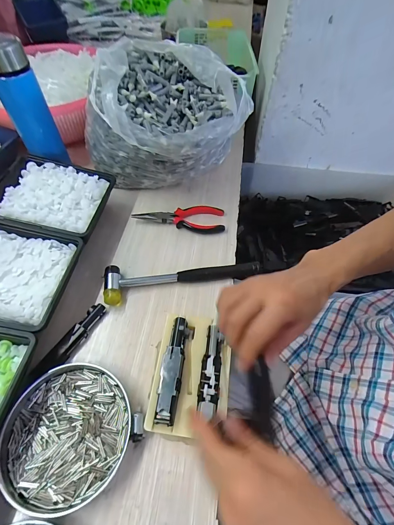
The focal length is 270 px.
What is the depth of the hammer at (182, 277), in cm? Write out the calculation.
Edge pixels: (103, 276), (259, 273)
Physical span across the line of sight ~ 23.7 cm
Apparent span = sqrt((259 - 103)**2 + (276 - 273)**2) = 156 px
Depth = focal length * physical span / apparent span = 270 * 23.7 / 156 = 41.0 cm
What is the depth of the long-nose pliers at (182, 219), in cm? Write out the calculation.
Edge pixels: (131, 216), (223, 216)
Physical span across the line of sight ~ 16.5 cm
Apparent span = 223 - 131 = 92 px
Depth = focal length * physical span / apparent span = 270 * 16.5 / 92 = 48.4 cm
